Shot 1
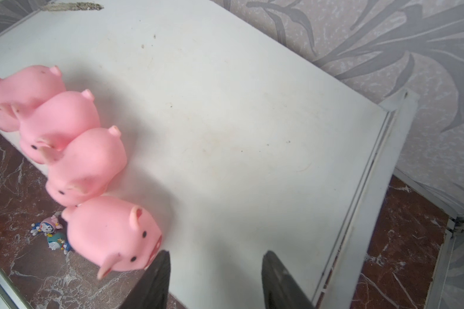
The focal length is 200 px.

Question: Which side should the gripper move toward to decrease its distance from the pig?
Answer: Left.

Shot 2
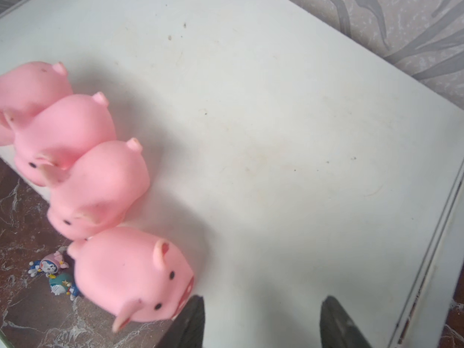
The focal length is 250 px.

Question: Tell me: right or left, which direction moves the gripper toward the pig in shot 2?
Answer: Left.

